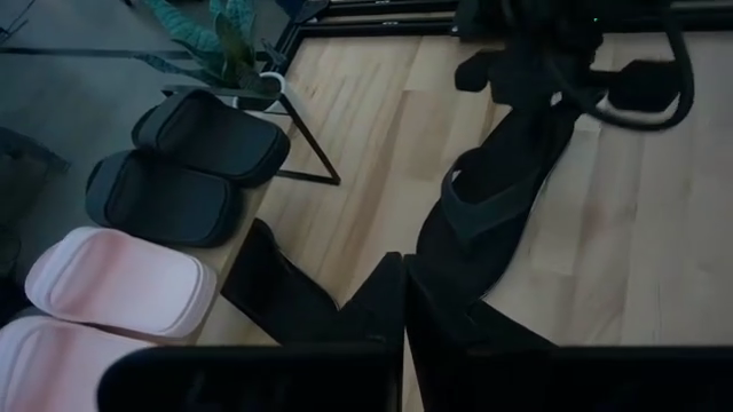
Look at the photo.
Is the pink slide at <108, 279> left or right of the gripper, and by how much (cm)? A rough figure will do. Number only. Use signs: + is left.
+28
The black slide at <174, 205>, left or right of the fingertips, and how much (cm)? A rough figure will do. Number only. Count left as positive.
+22
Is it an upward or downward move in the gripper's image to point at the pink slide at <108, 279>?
down
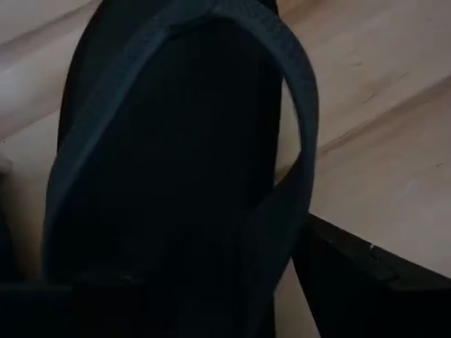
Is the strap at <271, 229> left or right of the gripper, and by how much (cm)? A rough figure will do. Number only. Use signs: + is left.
-1
